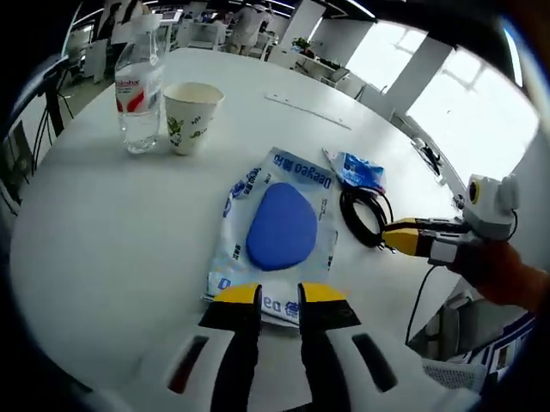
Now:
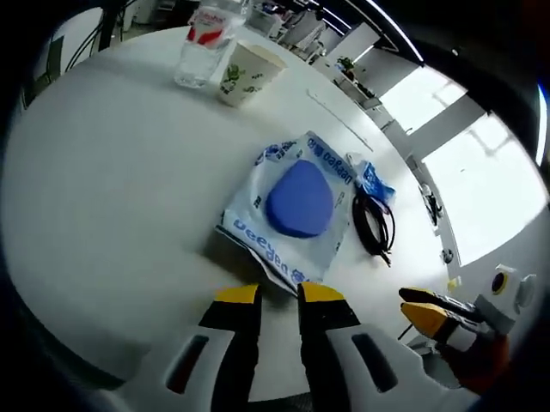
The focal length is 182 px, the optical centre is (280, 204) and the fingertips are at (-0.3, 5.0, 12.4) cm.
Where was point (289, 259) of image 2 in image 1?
[279, 294]
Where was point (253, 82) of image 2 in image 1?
[195, 127]
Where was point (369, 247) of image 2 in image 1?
[367, 241]
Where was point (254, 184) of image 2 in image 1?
[229, 236]
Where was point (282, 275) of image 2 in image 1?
[275, 314]
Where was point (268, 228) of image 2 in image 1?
[253, 273]
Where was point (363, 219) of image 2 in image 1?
[353, 215]
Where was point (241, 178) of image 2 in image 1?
[215, 236]
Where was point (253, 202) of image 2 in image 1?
[233, 254]
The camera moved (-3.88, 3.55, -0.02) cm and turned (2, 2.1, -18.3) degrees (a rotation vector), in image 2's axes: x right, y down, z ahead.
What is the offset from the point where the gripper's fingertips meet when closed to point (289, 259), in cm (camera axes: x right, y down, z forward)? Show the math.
In image 1: (279, 294)
Lens distortion: small
Corrected for the turn = (279, 294) rotated by (-2, -2.1, 18.3) degrees = (243, 296)
Parallax in x = 243 − 289 = -46 px
Pixels from centre = 243 − 280 = -37 px
Depth = (focal length × move right − pixels from centre × move ahead) ÷ parallax = (182 × (-3.88) − (-37) × (-0.02)) ÷ (-46) = (-706.16 − 0.74) ÷ (-46) = -706.9 ÷ (-46) = 15.4 cm
Right of the camera ≈ 0.8 cm
Down from the camera ≈ 4.8 cm
Offset = (right, down, depth) − fingertips = (0.8, 4.8, 15.4) − (-0.3, 5.0, 12.4) = (1.1, -0.2, 3.0) cm
Between the fingers? no
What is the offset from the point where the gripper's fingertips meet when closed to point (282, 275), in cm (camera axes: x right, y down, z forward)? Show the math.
In image 1: (275, 314)
Lens distortion: too large to triangulate
Depth by eye ≈ 12.4 cm
Right of the camera ≈ 0.2 cm
Down from the camera ≈ 5.1 cm
Offset = (right, down, depth) − fingertips = (0.2, 5.1, 12.4) − (-0.3, 5.0, 12.4) = (0.5, 0.1, 0.0) cm
Between the fingers? yes
